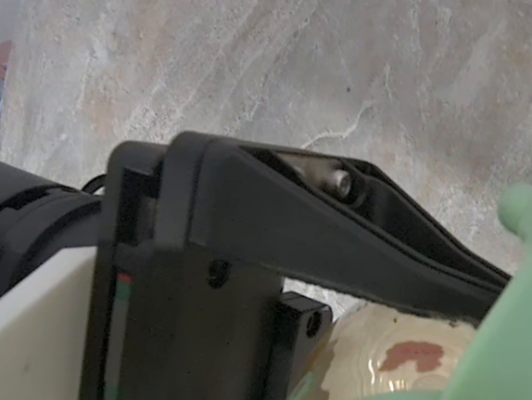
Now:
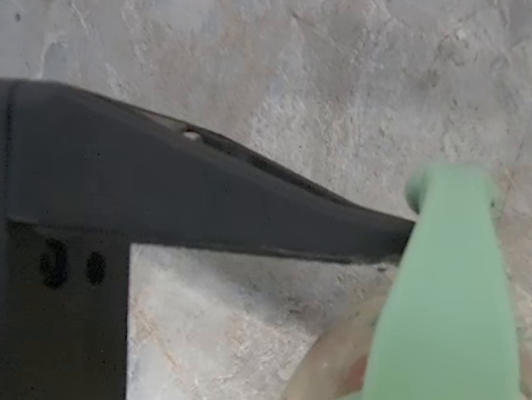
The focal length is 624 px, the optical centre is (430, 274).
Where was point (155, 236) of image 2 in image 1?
moved
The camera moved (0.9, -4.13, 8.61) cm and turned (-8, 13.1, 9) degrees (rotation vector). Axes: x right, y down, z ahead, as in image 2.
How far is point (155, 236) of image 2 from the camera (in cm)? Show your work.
In image 1: it moved, so can't triangulate
Estimated depth ≈ 9.9 cm
